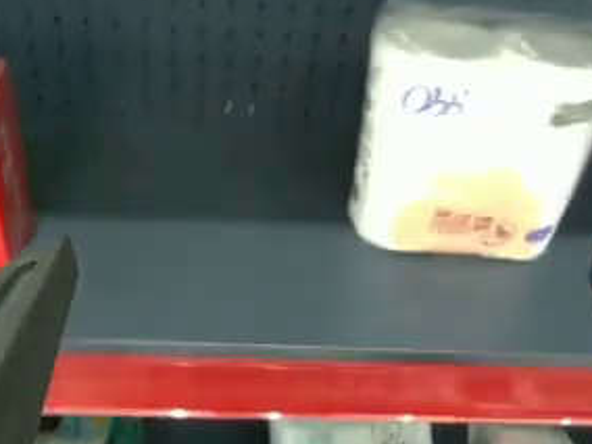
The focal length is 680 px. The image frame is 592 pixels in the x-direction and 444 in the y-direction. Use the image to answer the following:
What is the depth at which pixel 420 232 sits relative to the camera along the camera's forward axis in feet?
1.660

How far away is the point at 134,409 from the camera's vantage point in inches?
16.54

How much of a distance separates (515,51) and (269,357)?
24.3cm

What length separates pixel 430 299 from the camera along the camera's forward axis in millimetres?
480

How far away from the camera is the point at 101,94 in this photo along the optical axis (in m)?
0.646

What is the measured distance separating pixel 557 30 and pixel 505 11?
0.034 metres

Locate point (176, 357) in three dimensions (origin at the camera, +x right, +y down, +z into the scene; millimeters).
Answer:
(-74, 84, 416)

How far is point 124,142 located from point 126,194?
0.083 meters

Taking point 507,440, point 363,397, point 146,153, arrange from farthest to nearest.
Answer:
1. point 507,440
2. point 146,153
3. point 363,397

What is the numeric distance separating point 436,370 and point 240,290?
14.2 cm

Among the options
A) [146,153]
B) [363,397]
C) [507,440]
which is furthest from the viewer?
[507,440]

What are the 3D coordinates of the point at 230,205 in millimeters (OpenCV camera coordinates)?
(-53, -12, 553)

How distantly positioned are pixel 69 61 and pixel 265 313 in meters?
0.327

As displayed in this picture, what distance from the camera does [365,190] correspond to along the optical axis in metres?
0.502

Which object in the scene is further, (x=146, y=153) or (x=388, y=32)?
(x=146, y=153)

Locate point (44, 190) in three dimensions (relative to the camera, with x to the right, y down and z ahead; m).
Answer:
(-0.201, -0.024, 0.551)

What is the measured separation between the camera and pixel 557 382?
0.435 meters

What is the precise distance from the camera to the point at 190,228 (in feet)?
1.719

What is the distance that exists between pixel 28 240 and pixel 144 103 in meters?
0.208

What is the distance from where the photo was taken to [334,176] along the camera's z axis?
1.958 ft

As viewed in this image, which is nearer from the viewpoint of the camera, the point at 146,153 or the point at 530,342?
the point at 530,342

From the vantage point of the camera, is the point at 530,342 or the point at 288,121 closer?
the point at 530,342

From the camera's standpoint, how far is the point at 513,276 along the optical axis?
508 mm
